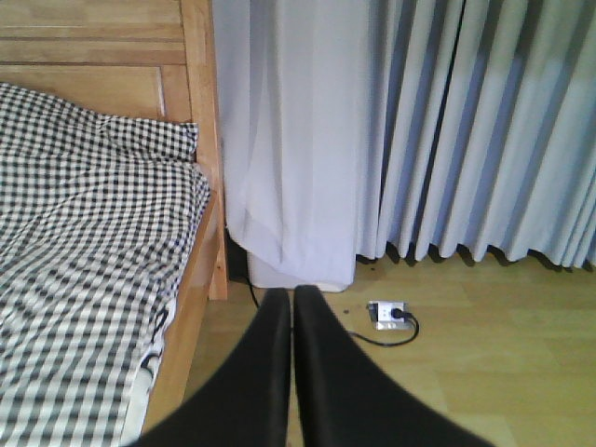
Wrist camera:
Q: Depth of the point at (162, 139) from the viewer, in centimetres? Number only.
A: 115.2
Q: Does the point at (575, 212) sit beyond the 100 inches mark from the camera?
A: No
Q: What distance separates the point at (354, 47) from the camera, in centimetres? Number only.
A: 119.3
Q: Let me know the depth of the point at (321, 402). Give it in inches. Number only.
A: 2.8
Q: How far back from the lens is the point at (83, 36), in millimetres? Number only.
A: 1084
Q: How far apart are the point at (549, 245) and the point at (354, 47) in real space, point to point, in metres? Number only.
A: 1.025
